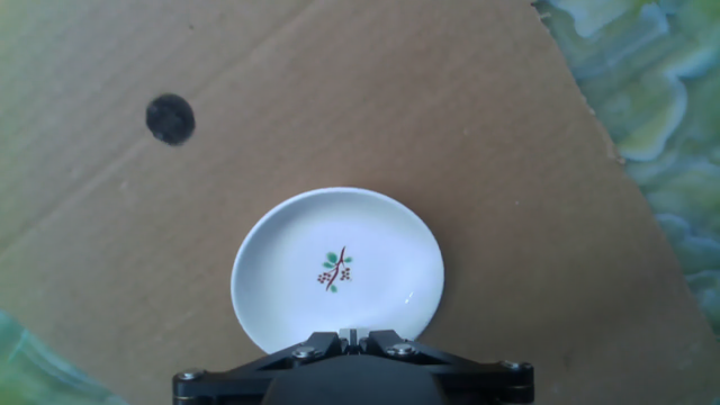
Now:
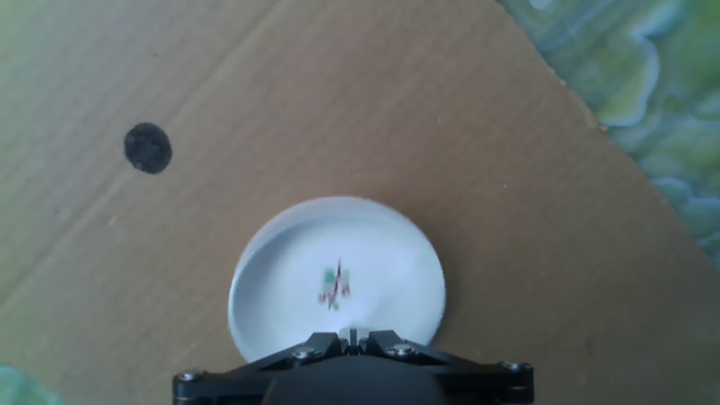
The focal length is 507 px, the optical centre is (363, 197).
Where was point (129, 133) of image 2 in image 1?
[153, 102]
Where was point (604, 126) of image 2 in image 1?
[622, 159]
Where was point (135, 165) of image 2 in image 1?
[155, 134]
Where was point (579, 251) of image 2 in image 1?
[574, 273]
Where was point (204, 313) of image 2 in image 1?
[204, 285]
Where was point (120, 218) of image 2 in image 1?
[133, 184]
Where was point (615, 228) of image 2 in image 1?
[612, 256]
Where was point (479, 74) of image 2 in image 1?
[512, 92]
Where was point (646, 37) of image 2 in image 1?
[679, 79]
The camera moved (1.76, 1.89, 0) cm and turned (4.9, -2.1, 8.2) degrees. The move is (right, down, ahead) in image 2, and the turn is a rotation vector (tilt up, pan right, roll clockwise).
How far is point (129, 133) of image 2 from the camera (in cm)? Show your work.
Match in image 1: (153, 102)
Lens distortion: small
Without the rotation = (153, 102) rotated by (-4.9, 2.1, -8.2) degrees = (168, 176)
Disparity in y = 176 - 133 = 43 px
Pixels from centre = 176 - 197 = -21 px
Depth = (focal length * move down - pixels from centre * move ahead) / disparity = (507 * 1.89 - (-21) * 0) / 43 = (958.23 - 0) / 43 = 958.23 / 43 = 22.3 cm
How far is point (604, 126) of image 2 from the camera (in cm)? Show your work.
Match in image 1: (622, 159)
Lens distortion: small
Without the rotation = (622, 159) rotated by (-4.9, 2.1, -8.2) degrees = (639, 164)
Disparity in y = 164 - 126 = 38 px
Pixels from centre = 164 - 197 = -33 px
Depth = (focal length * move down - pixels from centre * move ahead) / disparity = (507 * 1.89 - (-33) * 0) / 38 = (958.23 - 0) / 38 = 958.23 / 38 = 25.2 cm
